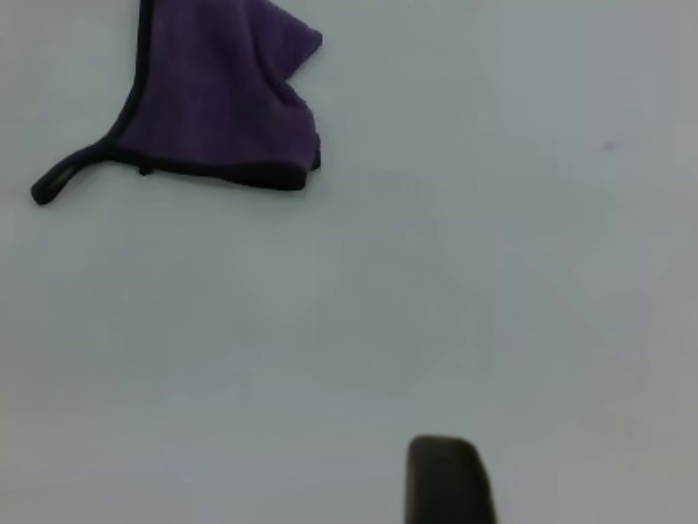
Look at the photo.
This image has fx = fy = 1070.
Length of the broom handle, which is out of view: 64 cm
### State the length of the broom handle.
64 cm

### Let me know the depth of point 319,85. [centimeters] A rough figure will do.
Roughly 59 centimetres.

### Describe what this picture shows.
A purple cloth with black edging and a loop lies on a pale, nearly bare surface, with a dark, blurry gripper finger at the bottom edge.

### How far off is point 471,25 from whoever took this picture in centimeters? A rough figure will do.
Looks like 62 centimetres.

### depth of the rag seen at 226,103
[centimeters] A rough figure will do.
The rag seen at 226,103 sits about 57 centimetres away.

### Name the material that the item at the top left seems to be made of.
Soft fabric

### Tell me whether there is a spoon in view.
No, there is no spoon in view.

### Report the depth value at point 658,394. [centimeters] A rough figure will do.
The camera is 51 centimetres from point 658,394.

